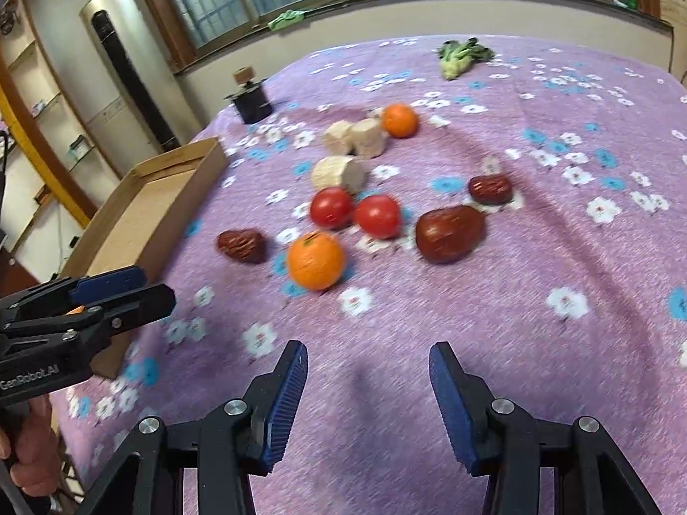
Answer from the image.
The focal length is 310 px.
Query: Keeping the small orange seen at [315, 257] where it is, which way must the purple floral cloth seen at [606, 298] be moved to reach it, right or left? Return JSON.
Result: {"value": "left"}
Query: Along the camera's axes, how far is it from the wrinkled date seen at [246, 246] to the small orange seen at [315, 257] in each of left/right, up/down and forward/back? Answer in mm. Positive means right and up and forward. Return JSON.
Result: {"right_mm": 56, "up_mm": -10, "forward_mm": -34}
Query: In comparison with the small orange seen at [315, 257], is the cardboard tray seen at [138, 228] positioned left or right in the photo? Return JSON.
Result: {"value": "left"}
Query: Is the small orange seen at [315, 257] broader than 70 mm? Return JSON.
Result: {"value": false}
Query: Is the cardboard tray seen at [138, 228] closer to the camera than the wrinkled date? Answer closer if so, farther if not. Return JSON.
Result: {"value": "farther"}
